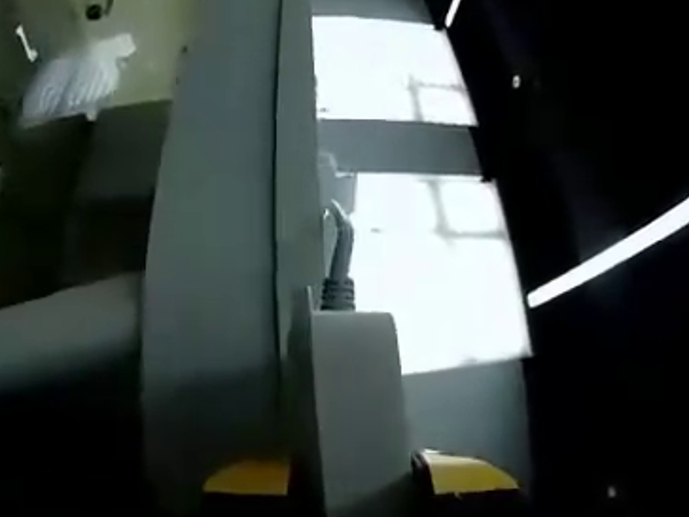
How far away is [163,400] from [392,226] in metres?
3.299

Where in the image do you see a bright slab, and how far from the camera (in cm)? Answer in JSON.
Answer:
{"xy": [409, 194], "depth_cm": 350.4}

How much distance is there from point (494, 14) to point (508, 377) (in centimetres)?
353.1

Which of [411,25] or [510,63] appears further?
[411,25]

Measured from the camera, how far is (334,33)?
13.573ft

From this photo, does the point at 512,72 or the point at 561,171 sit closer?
the point at 561,171

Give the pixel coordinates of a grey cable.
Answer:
[337, 256]

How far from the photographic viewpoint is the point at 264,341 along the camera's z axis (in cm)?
15.1

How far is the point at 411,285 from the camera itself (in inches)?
127.21

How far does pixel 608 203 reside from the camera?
2309 millimetres

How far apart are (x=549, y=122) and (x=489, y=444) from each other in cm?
269.6

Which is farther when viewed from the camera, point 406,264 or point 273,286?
point 406,264

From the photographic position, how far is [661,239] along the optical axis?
1.612 metres

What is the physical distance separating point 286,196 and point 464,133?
13.329ft

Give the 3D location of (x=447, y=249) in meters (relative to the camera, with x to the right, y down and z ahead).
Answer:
(0.893, -0.085, 3.376)

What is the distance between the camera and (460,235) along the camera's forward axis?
11.264ft

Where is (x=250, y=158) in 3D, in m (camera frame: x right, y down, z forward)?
(-0.043, -0.047, 0.177)

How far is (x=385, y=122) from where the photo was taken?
146.35 inches

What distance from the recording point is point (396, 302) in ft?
10.398
